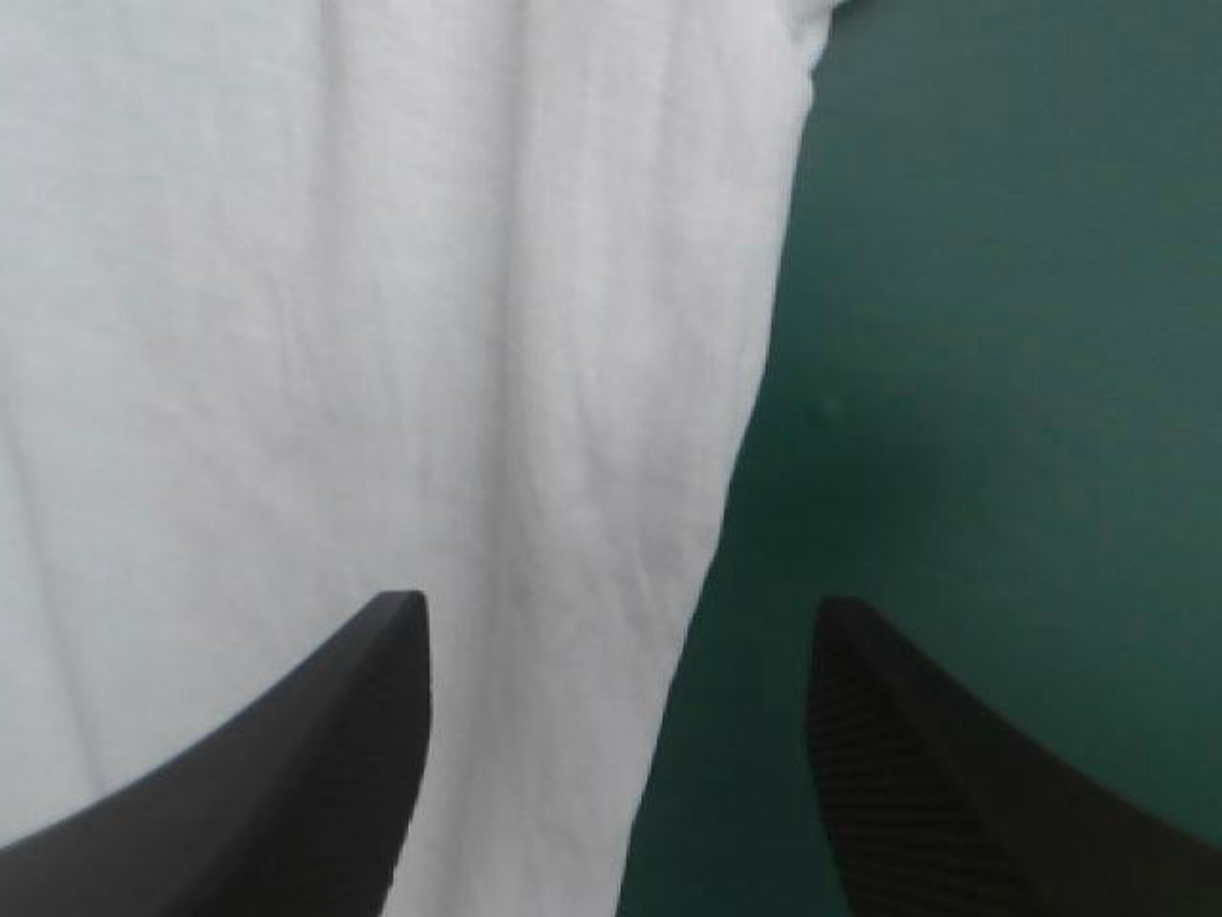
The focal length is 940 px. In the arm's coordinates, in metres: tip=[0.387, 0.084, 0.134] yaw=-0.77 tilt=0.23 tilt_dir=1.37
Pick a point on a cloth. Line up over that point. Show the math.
Cloth: pixel (388, 287)
Where the gripper would land: (649, 547)
Gap right in the image: about -0.047 m
Gap up in the image: about 0.045 m
Image right, in the arm's axes = (cos(yaw), sin(yaw)) = (cos(-0.77), sin(-0.77)) = (0.718, -0.696)
Image up, in the arm's axes = (-sin(yaw), cos(yaw)) = (0.696, 0.718)
Move = gap right * image right + gap up * image up = -0.047 * (0.718, -0.696) + 0.045 * (0.696, 0.718) = (-0.002, 0.065) m
Target = tip + move = (0.387, 0.084) + (-0.002, 0.065) = (0.385, 0.149) m
Length of the move = sqrt((-0.002)^2 + 0.065^2) = 0.065 m
Lined up already (within 0.02 m)? 0.065 >= 0.02, so no
